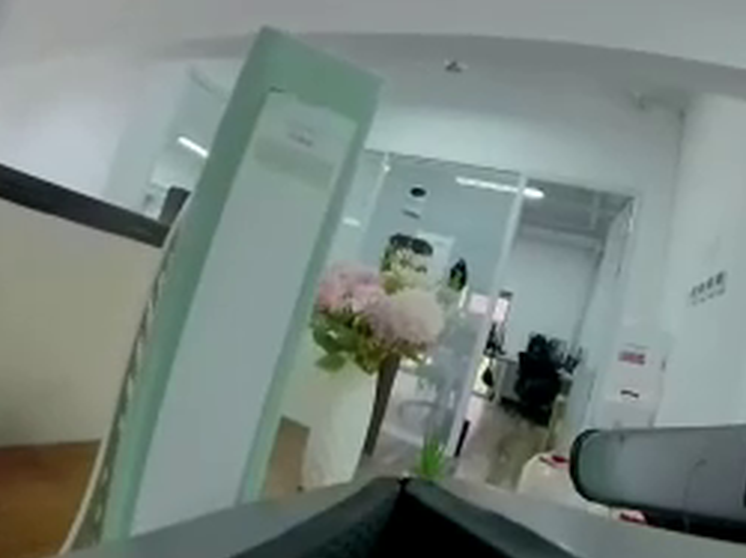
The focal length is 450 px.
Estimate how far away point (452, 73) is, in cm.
401.6
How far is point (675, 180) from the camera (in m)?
3.22
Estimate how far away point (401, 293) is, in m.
0.52
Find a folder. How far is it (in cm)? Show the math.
Pixel: (243, 281)
Edges: (153, 279), (304, 325)
Apparent size = √((304 − 153)² + (325 − 279)²) = 158 px
True size ≈ 4.1 cm
Distance = focal length × true size / apparent size = 450 × 4.1 / 158 = 11.7 cm
